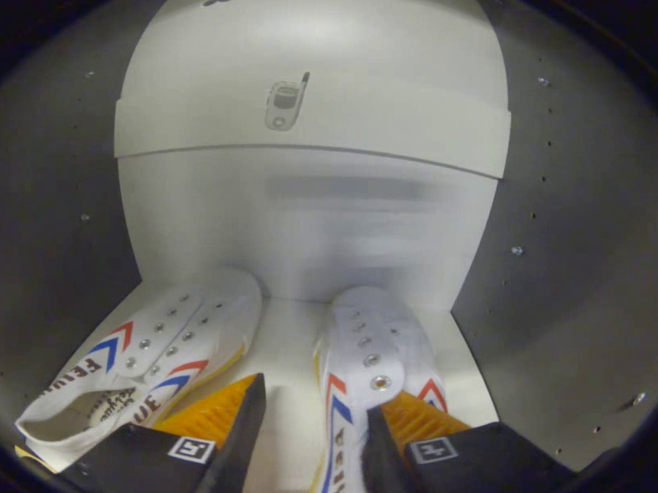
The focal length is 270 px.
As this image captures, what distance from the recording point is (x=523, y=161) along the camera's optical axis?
5.72 inches

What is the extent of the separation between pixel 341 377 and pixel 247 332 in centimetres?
8.8

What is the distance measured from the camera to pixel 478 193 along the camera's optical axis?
0.19 meters

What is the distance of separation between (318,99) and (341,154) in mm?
52

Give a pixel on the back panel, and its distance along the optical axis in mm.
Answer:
[309,223], 209 mm

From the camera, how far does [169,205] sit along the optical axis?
0.673 ft

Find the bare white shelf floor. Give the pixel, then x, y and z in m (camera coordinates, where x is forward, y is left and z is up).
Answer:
(288, 353), at (0.184, 0.031, -0.092)

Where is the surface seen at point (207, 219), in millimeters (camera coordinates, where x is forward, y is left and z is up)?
(211, 103, 29)

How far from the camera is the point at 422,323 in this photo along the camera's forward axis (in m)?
0.22

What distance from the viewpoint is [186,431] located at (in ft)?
0.22

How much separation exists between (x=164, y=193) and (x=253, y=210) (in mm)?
88

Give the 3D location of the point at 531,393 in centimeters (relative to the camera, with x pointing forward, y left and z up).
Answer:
(9.9, -12.5, -9.6)

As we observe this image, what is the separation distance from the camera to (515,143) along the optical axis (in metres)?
0.15

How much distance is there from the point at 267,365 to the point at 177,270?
0.15 meters

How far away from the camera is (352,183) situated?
19.2 centimetres

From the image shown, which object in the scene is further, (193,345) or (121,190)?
(121,190)

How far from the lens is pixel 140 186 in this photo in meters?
0.20

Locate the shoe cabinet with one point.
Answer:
[40,240]
